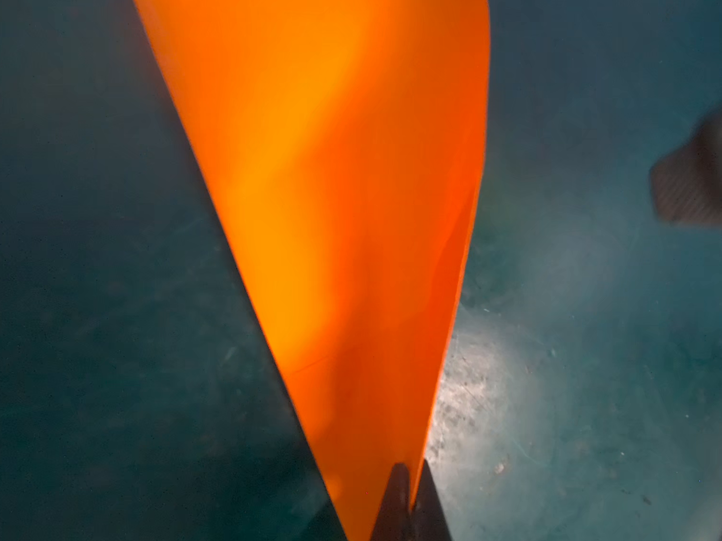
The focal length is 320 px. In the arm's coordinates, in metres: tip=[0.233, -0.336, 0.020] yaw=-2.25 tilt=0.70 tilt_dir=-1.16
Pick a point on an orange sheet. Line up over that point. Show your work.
Orange sheet: pixel (326, 78)
Where the gripper would land: (398, 458)
Error right in the picture ≈ -0.025 m
Error up in the picture ≈ 0.114 m
Picture right, in the arm's axes = (cos(yaw), sin(yaw)) = (cos(-2.25), sin(-2.25)) = (-0.628, -0.778)
Picture up, in the arm's axes = (-sin(yaw), cos(yaw)) = (0.778, -0.628)
Move = error right × picture right + error up × picture up = -0.025 × (-0.628, -0.778) + 0.114 × (0.778, -0.628) = (0.104, -0.052) m
Goal = tip + move = (0.233, -0.336) + (0.104, -0.052) = (0.337, -0.388) m
Distance to move = √(0.104² + (-0.052)²) = 0.116 m
Lined up before the move (within 0.02 m)? 0.116 ≥ 0.02, so no
